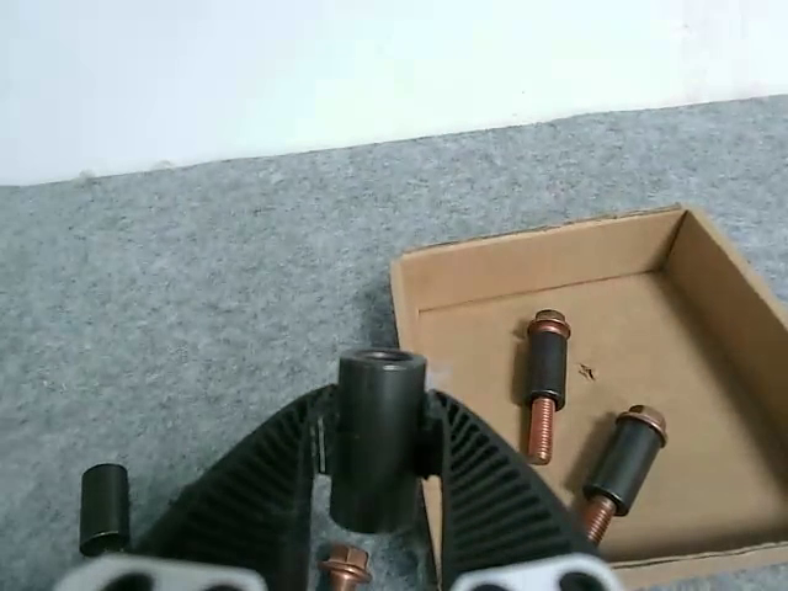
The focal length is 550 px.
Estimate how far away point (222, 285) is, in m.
0.34
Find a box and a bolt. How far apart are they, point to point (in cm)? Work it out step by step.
Box: pixel (680, 331), depth ≈ 27.1 cm
Bolt: pixel (346, 565), depth ≈ 20.2 cm
Difference in the image plane ≈ 17.4 cm
Depth difference = 27.1 − 20.2 = 6.9 cm
Straight-line distance = √(difference in the image plane² + depth difference²) = √(17.4² + 6.9²) = 18.7 cm
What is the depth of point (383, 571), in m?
0.21
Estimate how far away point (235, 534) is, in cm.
7.8
